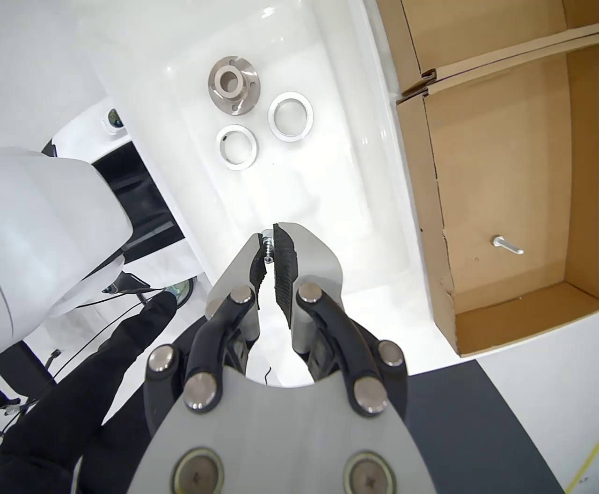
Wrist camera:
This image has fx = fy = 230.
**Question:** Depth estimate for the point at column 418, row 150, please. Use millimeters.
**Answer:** About 214mm.

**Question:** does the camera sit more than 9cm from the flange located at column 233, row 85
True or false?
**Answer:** True.

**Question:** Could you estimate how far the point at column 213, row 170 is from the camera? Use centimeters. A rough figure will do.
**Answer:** About 28cm.

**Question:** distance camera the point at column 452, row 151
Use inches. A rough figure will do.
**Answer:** About 10in.

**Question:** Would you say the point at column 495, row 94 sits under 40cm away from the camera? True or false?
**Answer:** True.

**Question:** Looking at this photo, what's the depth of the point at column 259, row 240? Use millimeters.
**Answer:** About 121mm.

